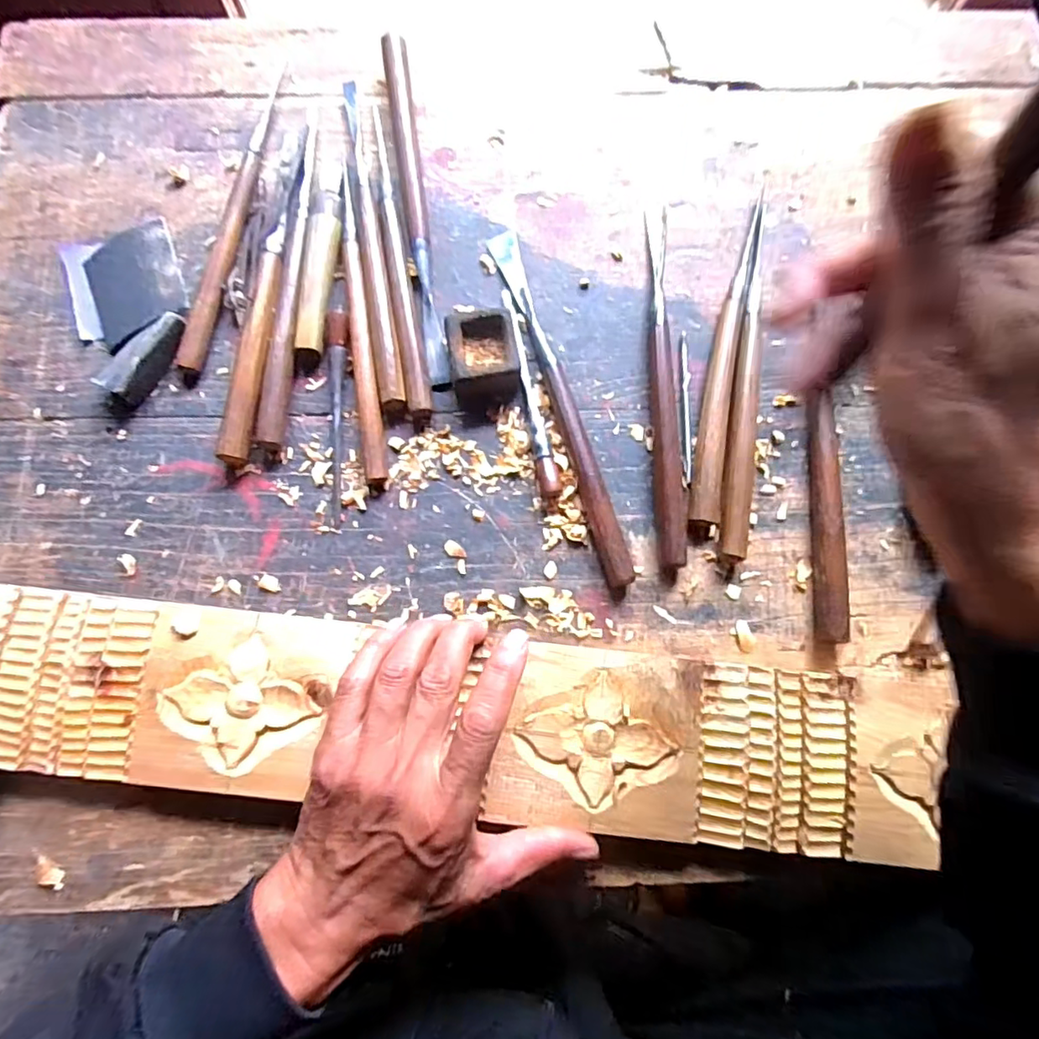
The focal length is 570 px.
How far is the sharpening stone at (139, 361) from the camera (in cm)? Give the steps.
Opposite edges: (182, 315), (110, 407)
Physical size ≈ 7.8 cm
Apparent size = √((182 − 110)² + (407 − 315)²) = 117 px
Distance from the camera = focal length × physical size / apparent size = 570 × 7.8 / 117 = 38.0 cm
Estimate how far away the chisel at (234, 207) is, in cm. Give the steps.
Opposite edges: (282, 68), (188, 384)
Physical size ≈ 23.4 cm
Apparent size = √((282 − 188)² + (384 − 68)²) = 330 px
Distance from the camera = focal length × physical size / apparent size = 570 × 23.4 / 330 = 40.4 cm
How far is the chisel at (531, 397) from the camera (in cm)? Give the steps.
Opposite edges: (501, 291), (554, 502)
Physical size ≈ 14.7 cm
Apparent size = √((554 − 501)² + (502 − 291)²) = 218 px
Distance from the camera = focal length × physical size / apparent size = 570 × 14.7 / 218 = 38.4 cm
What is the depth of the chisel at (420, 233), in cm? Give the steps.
Opposite edges: (391, 33), (440, 388)
Physical size ≈ 25.4 cm
Apparent size = √((440 − 391)² + (388 − 33)²) = 358 px
Distance from the camera = focal length × physical size / apparent size = 570 × 25.4 / 358 = 40.4 cm
